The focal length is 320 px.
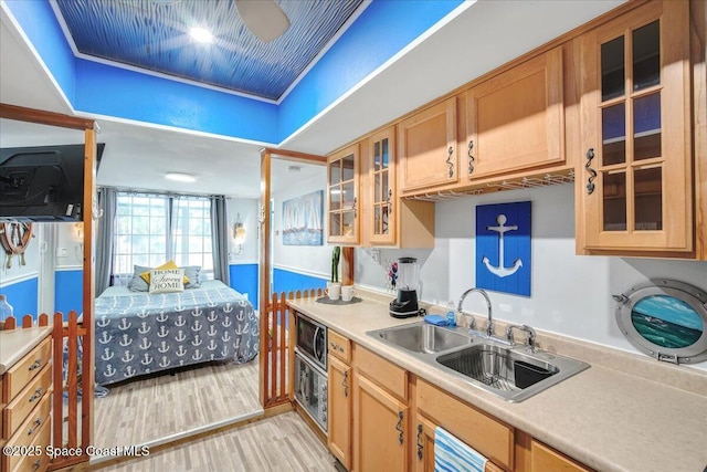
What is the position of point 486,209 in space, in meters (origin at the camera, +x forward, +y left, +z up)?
(1.80, -0.76, 0.15)

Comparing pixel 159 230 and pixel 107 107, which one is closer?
pixel 107 107

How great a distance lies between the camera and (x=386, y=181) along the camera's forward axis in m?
2.12

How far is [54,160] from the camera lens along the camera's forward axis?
196 centimetres

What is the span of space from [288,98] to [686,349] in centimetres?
258

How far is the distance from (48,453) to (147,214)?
4027mm

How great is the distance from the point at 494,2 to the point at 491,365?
152 centimetres

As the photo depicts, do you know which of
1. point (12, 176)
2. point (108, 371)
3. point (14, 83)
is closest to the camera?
point (14, 83)

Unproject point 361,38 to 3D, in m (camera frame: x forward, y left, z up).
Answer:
(1.61, -0.04, 1.01)

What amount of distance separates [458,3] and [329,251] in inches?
109

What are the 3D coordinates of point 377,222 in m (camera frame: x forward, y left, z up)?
(2.21, -0.17, 0.09)

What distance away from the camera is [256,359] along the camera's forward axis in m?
3.76

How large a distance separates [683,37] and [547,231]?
0.83 metres

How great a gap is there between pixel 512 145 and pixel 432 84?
0.50m

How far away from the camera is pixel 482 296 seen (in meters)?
1.81

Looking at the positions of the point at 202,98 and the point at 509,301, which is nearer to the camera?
the point at 509,301

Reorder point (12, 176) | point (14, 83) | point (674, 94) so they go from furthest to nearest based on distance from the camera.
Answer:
point (12, 176) → point (14, 83) → point (674, 94)

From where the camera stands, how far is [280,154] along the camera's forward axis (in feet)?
8.78

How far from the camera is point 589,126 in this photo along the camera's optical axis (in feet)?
3.62

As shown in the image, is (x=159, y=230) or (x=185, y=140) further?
(x=159, y=230)

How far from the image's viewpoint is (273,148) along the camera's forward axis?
2637mm

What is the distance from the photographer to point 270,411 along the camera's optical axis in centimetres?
258

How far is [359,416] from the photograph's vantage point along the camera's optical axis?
1740 mm
